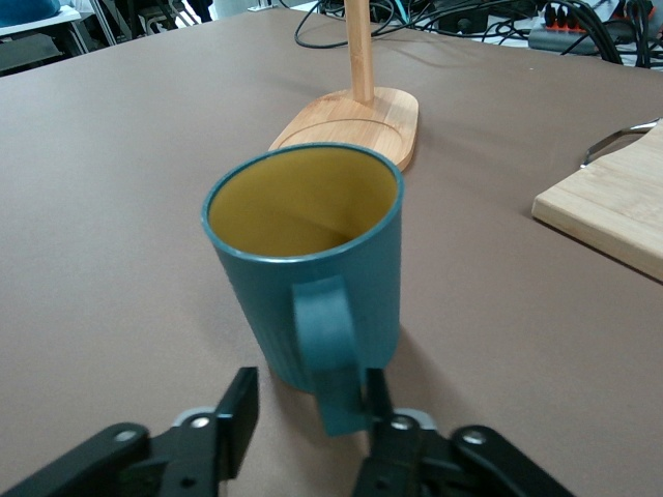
length estimate for the cup (millimetres): 117
the cup span across (millimetres): 67
